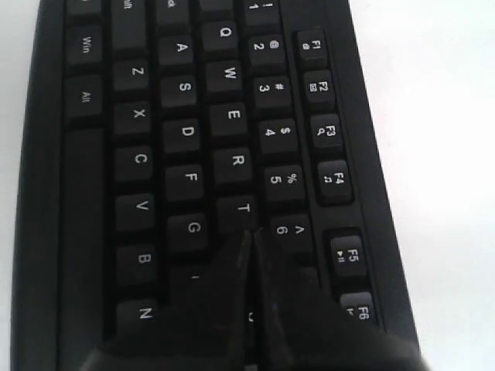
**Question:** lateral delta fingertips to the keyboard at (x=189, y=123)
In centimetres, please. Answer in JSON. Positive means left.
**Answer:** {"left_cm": 2.4}

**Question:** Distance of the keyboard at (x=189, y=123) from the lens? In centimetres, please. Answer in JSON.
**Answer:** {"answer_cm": 15.2}

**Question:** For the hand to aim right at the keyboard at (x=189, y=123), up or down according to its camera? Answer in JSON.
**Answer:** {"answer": "up"}

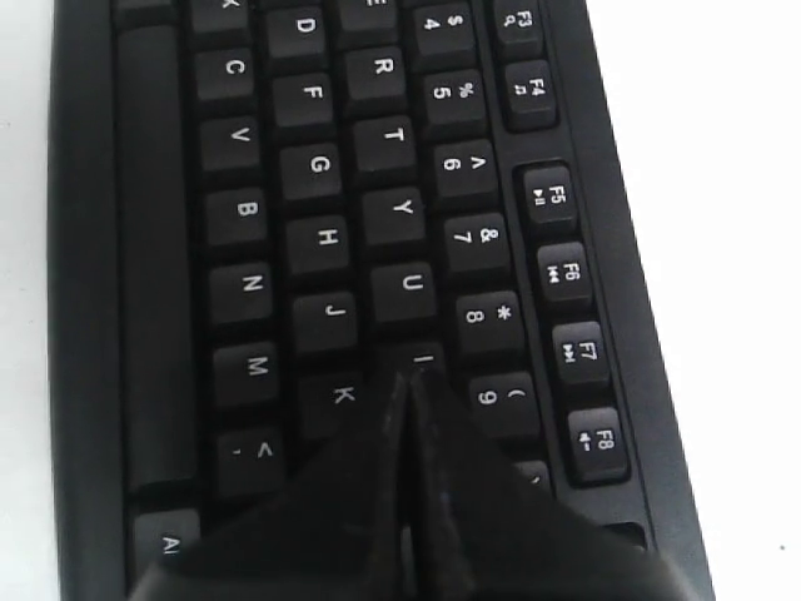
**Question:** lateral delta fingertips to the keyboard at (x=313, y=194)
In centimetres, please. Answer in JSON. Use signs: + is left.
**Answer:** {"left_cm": 2.2}

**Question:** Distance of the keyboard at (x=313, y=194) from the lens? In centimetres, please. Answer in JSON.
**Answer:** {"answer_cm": 15.1}

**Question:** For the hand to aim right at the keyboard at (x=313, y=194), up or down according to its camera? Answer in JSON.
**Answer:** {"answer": "up"}

